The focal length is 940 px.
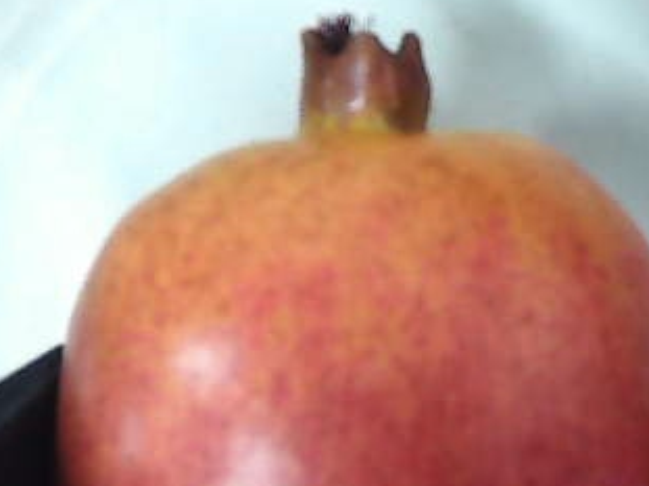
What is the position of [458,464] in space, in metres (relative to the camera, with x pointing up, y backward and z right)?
(-0.019, -0.085, 0.012)

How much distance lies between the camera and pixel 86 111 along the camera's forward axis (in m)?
0.17

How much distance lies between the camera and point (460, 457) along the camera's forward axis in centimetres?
8.5

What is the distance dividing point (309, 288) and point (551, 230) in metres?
0.03

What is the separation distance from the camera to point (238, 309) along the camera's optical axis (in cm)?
9.0

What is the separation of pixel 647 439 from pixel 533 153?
0.03 metres

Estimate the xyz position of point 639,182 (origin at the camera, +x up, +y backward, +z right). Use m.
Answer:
(0.010, -0.150, 0.051)

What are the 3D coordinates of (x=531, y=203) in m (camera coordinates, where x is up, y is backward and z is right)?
(0.004, -0.097, 0.022)

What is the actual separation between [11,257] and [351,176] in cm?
9.5

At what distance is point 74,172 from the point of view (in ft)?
0.55

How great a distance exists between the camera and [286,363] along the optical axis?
0.09 m

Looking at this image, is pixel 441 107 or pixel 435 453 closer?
pixel 435 453

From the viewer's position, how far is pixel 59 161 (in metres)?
0.17

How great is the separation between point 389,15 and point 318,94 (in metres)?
0.06

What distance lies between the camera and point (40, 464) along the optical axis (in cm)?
11.2

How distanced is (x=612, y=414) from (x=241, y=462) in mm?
35

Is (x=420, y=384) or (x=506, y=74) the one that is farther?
(x=506, y=74)

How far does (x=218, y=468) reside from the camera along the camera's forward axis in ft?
0.28

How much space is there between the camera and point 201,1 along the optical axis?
165 millimetres

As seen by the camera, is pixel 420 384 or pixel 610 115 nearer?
pixel 420 384
